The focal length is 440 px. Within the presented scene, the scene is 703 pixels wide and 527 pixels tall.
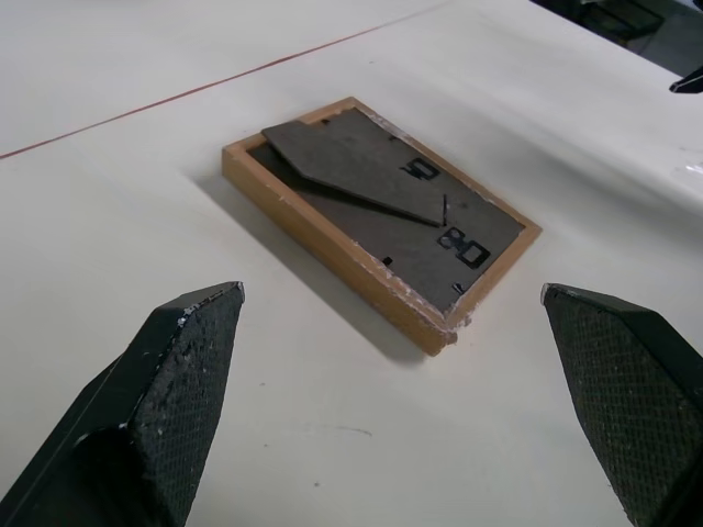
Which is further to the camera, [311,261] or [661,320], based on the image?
[311,261]

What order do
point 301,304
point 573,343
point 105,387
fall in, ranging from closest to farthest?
point 105,387
point 573,343
point 301,304

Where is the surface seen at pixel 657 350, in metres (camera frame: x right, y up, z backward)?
(0.048, -0.014, -0.067)

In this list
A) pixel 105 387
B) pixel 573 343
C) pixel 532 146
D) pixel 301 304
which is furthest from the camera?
pixel 532 146

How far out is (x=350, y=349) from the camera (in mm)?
212

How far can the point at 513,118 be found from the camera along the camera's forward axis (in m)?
0.400

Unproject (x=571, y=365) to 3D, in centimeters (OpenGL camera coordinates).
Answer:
(4.6, -2.1, -9.0)

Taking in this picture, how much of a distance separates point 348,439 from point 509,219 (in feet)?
0.548

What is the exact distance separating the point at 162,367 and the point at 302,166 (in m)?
0.186

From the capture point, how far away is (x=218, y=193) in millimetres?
257

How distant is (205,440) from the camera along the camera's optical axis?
3.02 inches

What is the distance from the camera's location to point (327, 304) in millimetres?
225

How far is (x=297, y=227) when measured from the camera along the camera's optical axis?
23.2cm

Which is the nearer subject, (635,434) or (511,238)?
(635,434)

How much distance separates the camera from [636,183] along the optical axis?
1.236ft

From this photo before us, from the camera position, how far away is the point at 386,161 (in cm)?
27.1

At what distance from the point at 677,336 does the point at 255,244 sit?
202mm

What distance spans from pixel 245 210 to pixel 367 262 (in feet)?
0.286

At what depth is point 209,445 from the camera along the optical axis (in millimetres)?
79

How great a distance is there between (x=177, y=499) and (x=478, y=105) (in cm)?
40.9

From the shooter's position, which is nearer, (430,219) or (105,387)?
(105,387)

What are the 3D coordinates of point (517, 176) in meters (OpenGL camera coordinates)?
(0.131, 0.070, -0.341)
